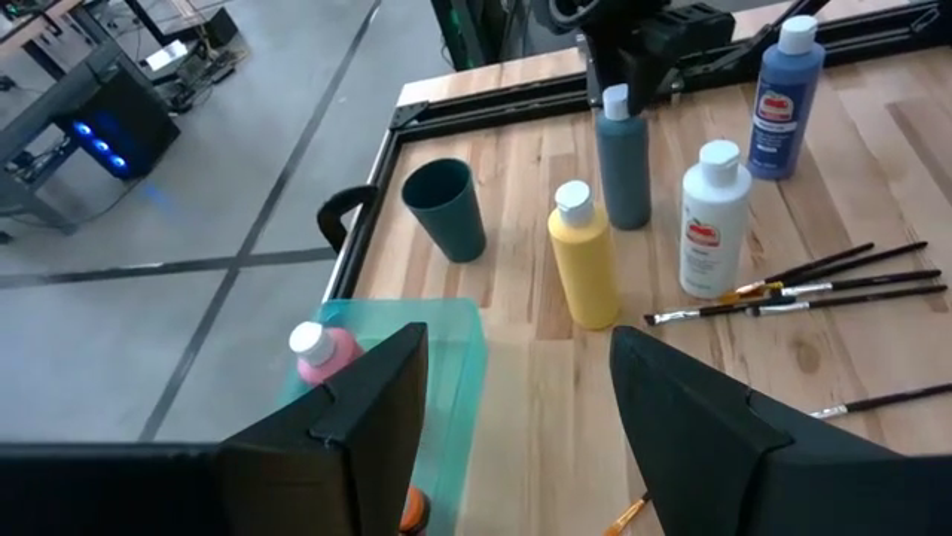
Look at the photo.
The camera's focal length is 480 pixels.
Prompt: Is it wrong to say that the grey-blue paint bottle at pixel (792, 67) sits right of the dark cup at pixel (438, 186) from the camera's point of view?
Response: no

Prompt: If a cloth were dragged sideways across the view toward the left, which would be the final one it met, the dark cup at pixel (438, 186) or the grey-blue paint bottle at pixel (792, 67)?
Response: the dark cup

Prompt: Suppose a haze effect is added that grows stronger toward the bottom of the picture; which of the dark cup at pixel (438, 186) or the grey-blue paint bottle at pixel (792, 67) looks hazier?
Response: the dark cup

